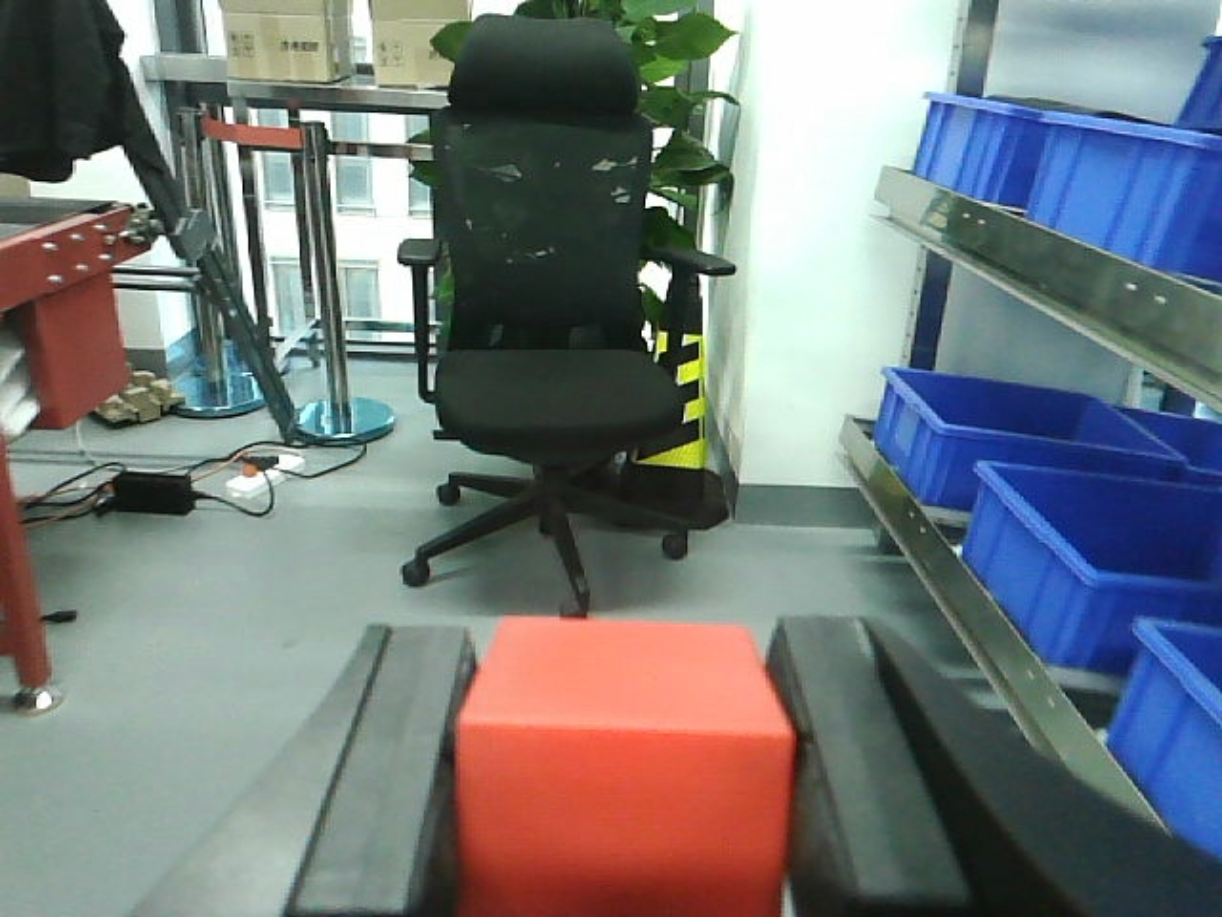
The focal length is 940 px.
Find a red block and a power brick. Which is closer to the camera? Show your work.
Red block: at (625, 746), depth: about 8.7 cm
Power brick: at (142, 491), depth: about 222.7 cm
Compare the depths: 8.7 < 222.7
Closer to the camera: red block
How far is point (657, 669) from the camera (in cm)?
9.7
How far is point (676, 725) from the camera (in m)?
0.087
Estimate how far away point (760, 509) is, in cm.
229.6
